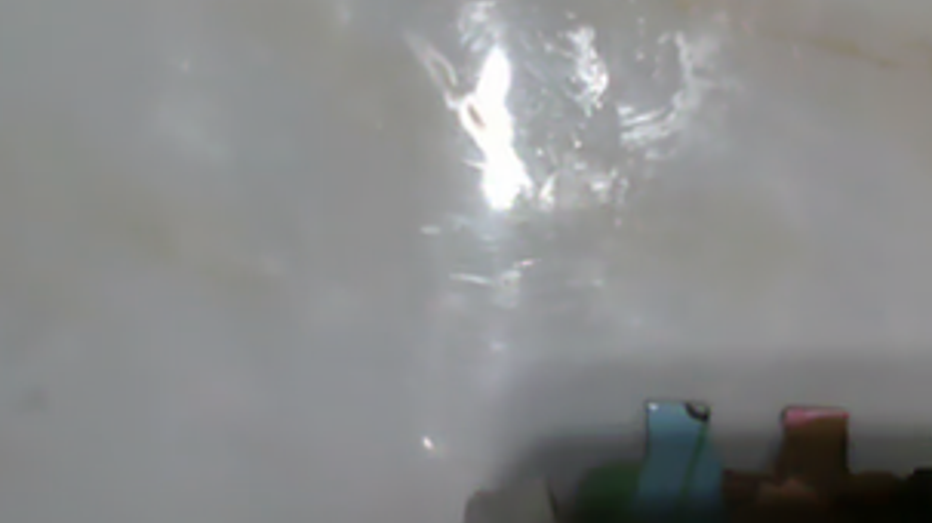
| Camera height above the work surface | 222 millimeters |
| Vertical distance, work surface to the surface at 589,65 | 0 millimeters |
